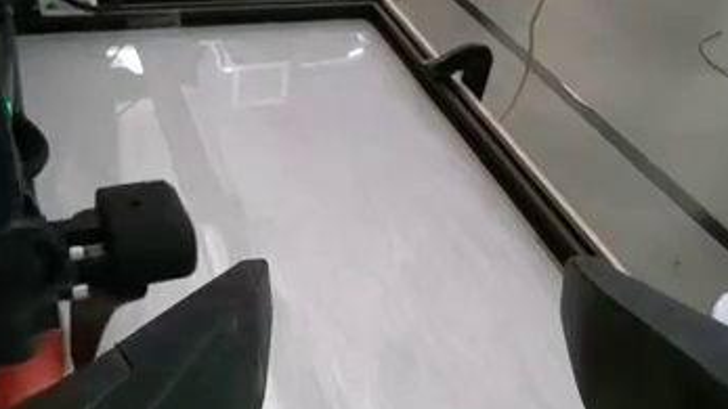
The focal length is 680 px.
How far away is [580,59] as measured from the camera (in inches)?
104.14

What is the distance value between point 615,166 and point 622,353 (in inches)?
85.51

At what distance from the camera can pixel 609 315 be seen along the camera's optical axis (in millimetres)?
90

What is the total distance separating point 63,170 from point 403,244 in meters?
0.249

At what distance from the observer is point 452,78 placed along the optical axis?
64.0cm

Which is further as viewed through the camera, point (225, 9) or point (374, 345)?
point (225, 9)

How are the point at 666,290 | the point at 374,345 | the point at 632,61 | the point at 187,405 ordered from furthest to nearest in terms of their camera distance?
the point at 632,61
the point at 666,290
the point at 374,345
the point at 187,405

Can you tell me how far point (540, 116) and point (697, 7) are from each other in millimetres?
1528

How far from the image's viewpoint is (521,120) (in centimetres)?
225.0

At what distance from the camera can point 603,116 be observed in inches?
92.23

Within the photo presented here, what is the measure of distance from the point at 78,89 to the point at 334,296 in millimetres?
303

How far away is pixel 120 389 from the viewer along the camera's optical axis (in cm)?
6.6

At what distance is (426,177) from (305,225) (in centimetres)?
11.5

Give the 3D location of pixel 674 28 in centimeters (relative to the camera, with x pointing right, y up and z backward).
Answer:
(138.0, 78.5, -300.3)

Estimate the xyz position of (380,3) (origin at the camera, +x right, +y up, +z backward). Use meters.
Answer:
(0.018, 0.223, -0.746)

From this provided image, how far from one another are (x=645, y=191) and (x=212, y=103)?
174.6cm

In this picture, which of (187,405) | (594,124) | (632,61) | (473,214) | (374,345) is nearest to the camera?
(187,405)

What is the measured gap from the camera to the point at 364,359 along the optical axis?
0.399 metres

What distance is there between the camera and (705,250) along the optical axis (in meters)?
1.868

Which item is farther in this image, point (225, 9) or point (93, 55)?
point (225, 9)

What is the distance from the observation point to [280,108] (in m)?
0.588

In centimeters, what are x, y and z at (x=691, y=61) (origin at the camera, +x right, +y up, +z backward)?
(133.5, 58.4, -276.3)

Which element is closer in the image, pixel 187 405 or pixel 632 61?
pixel 187 405
